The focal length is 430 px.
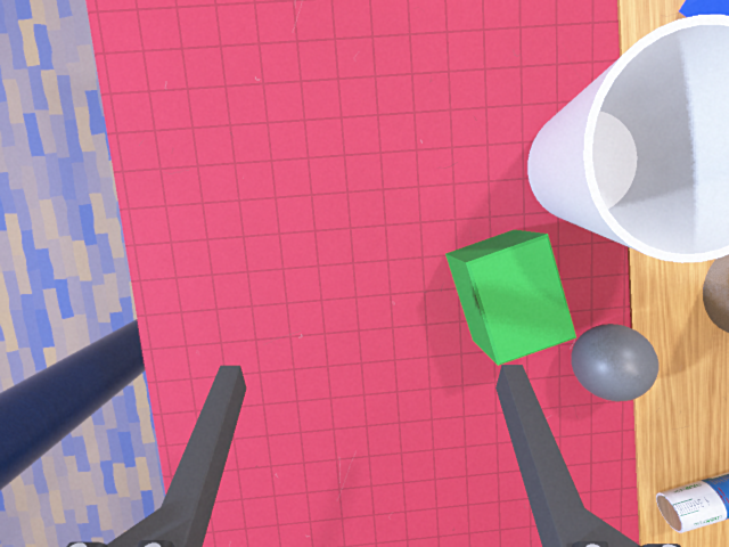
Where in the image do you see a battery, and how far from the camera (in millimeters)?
(696, 503), 244 millimeters

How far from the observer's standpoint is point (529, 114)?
226 millimetres

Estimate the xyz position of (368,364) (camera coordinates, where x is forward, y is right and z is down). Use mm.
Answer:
(242, 2, 50)

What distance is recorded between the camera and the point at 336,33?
0.706ft

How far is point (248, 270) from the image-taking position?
231mm

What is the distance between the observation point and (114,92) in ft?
0.703

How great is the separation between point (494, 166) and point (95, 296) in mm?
970

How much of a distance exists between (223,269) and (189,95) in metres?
0.089

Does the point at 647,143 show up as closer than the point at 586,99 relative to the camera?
No

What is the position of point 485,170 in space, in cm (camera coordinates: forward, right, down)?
(22.9, 6.4, -5.4)

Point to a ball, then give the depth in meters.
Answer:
[614,362], 0.210 meters

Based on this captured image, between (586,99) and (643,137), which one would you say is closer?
(586,99)

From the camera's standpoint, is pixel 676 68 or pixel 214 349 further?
pixel 214 349

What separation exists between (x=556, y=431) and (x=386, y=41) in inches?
9.23

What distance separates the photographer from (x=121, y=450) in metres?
0.994

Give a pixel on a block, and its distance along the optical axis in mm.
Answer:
(512,294), 197 mm

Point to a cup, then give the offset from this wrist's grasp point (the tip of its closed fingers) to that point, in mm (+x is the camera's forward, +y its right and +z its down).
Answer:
(647, 146), offset (86, 141, -96)

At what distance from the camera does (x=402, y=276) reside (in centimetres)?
23.5

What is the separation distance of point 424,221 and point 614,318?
0.122m

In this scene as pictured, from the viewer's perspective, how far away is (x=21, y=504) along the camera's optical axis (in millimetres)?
1001

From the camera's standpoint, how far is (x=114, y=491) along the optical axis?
1008 mm
